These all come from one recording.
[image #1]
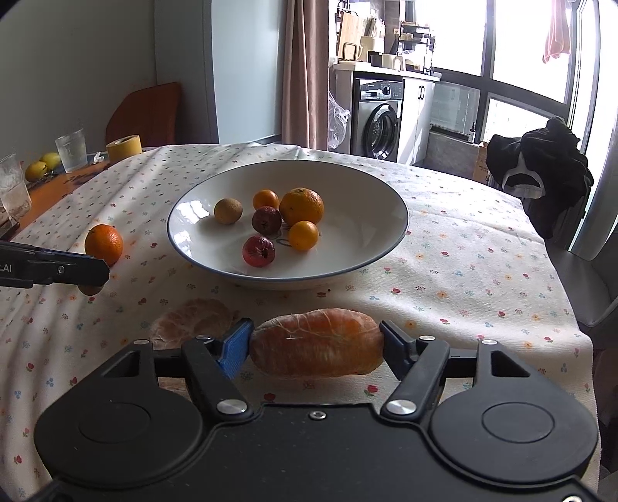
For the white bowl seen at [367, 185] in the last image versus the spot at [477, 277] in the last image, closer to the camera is the spot at [477, 277] in the last image.
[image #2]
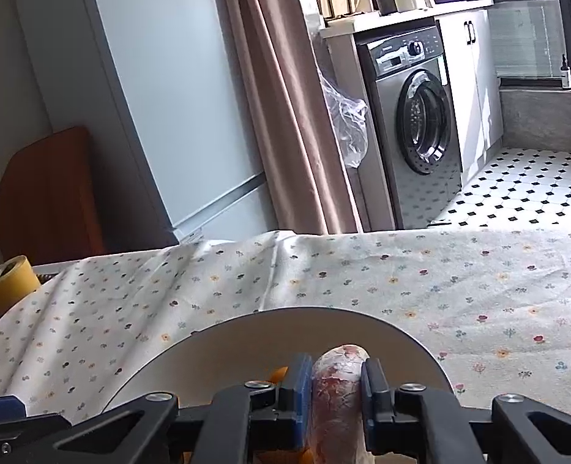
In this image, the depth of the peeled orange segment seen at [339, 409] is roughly 11 cm.
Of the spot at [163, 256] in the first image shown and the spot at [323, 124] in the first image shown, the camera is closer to the spot at [163, 256] in the first image shown.
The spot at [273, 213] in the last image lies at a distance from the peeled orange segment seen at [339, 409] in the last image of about 119 cm.
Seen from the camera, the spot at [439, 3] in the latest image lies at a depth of 196 cm.
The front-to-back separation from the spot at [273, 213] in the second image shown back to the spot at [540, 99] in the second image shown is 91 cm.
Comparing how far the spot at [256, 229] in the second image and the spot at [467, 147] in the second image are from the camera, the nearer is the spot at [256, 229] in the second image.
